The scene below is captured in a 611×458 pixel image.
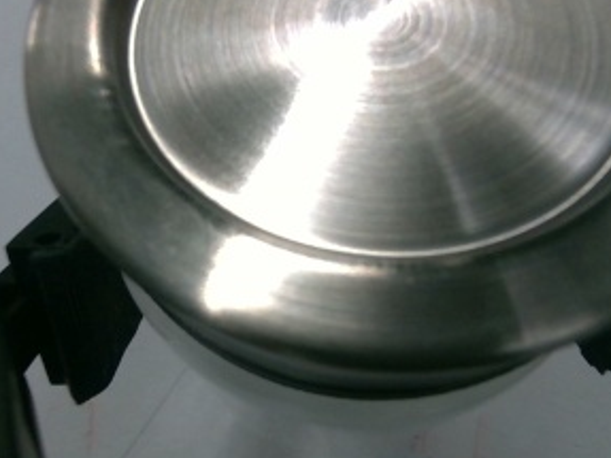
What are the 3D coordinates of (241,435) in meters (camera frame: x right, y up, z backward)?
(-0.024, -0.079, -0.178)

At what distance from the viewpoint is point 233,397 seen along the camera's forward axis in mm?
185

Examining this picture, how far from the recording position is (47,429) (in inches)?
7.03

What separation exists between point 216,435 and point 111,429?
40 millimetres

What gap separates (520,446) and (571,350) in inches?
1.90

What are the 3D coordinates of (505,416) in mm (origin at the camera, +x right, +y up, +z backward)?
(79, -74, -182)

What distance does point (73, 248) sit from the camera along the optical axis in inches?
2.92

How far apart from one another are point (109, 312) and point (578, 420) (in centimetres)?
18.4

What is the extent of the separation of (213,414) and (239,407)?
0.40 inches

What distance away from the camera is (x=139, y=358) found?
0.632 feet

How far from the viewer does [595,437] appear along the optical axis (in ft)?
0.58

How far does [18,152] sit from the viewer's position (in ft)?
0.82

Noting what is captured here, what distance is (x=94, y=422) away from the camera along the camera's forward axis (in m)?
0.18

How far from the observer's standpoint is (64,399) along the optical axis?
185mm

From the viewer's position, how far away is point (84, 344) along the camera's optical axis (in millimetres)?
79

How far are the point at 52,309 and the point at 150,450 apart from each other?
4.89 inches

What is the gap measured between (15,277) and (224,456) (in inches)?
4.98

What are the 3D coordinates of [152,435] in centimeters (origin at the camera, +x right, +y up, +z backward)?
(-5.9, -7.9, -17.8)
